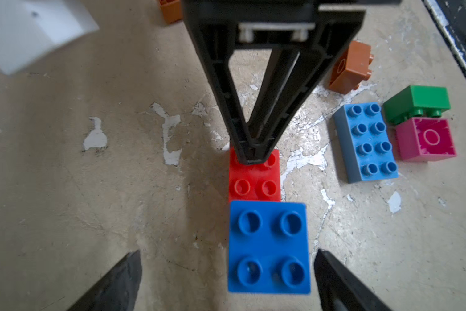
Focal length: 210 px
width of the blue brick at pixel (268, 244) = 1.2 inches
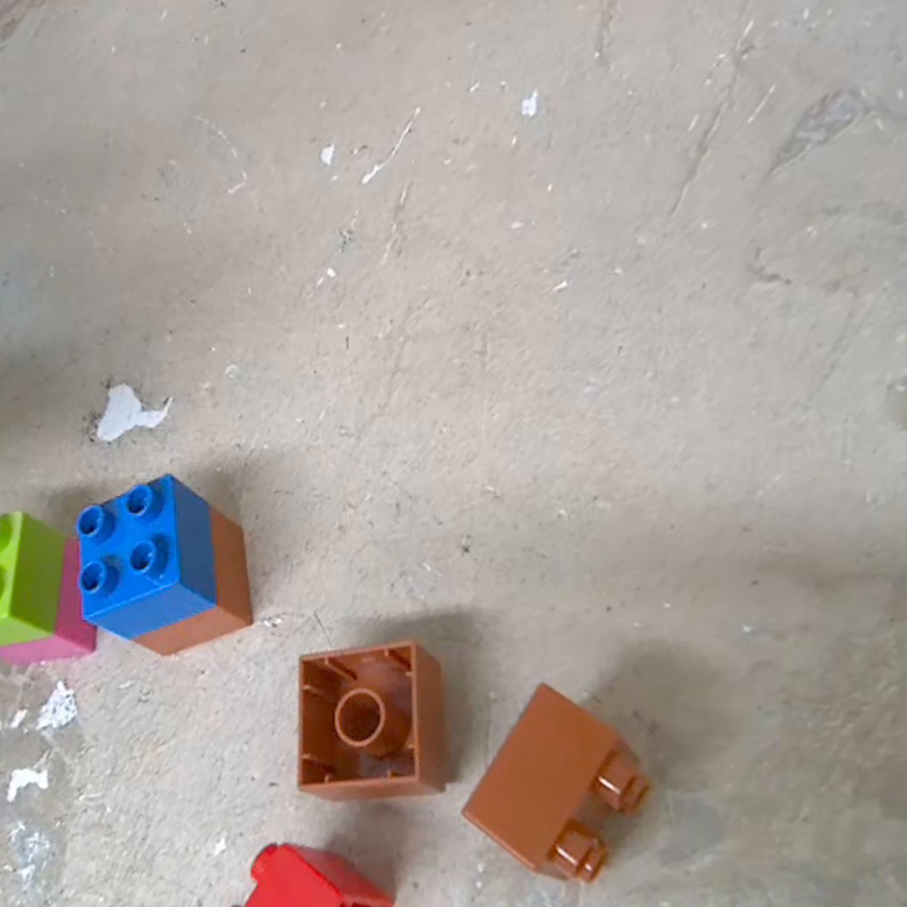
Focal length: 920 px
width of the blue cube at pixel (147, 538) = 1.4 inches
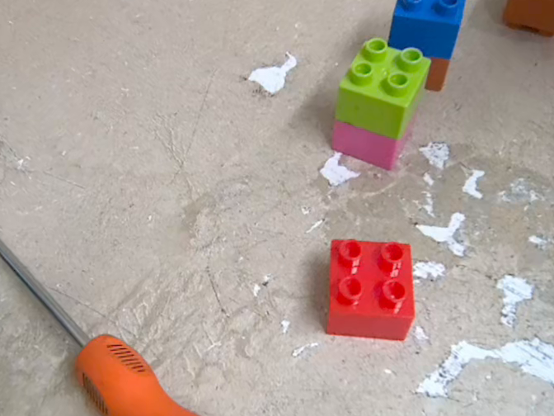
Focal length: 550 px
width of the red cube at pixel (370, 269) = 1.2 inches
